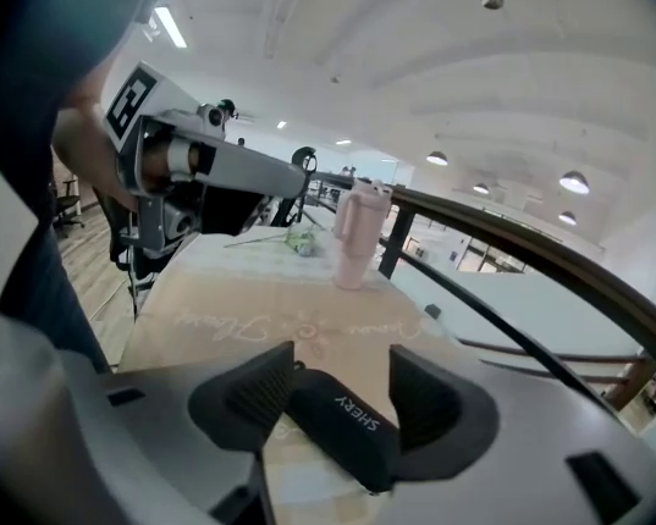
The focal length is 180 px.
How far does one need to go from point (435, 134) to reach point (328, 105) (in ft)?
10.875

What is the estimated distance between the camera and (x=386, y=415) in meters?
0.202

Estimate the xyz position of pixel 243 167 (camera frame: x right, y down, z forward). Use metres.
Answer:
(-0.058, -0.064, 0.111)

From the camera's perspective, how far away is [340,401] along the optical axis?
0.540 ft

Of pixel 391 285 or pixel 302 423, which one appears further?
pixel 391 285

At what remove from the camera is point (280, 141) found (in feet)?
16.340

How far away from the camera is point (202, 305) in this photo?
303mm

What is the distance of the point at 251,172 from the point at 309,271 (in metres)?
0.394

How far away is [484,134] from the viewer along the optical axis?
10.433ft

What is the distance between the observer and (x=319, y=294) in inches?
16.55

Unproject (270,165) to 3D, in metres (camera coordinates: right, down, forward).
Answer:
(-0.041, -0.067, 0.116)

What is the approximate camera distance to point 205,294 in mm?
329

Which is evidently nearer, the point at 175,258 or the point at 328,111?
the point at 175,258

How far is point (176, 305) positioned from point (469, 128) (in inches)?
239.51

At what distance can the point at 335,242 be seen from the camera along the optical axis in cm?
73.7

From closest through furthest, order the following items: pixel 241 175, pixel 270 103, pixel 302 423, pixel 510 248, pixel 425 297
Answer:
pixel 241 175 < pixel 302 423 < pixel 510 248 < pixel 425 297 < pixel 270 103

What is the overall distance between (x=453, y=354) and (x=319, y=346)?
0.284 m
